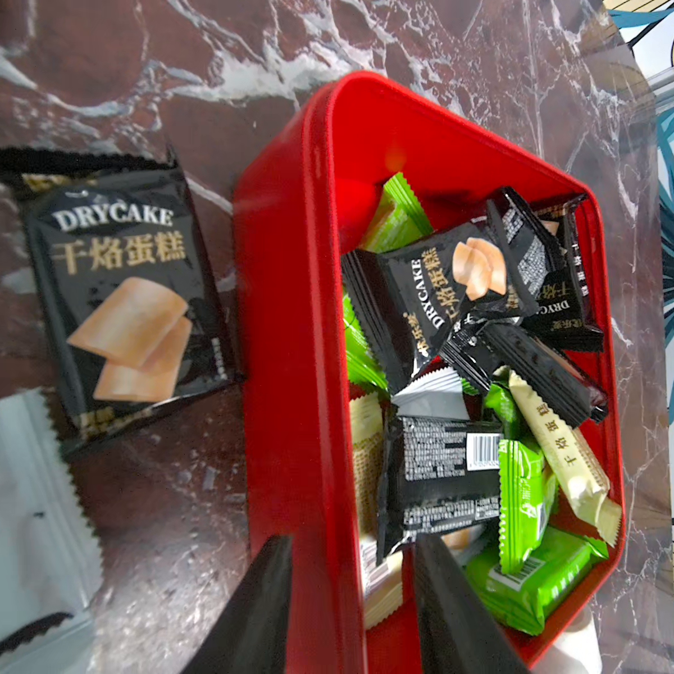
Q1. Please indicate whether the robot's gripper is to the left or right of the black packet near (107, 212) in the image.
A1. right

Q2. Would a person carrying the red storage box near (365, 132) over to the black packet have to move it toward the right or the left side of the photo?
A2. left

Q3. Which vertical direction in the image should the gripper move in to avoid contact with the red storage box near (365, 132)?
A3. down

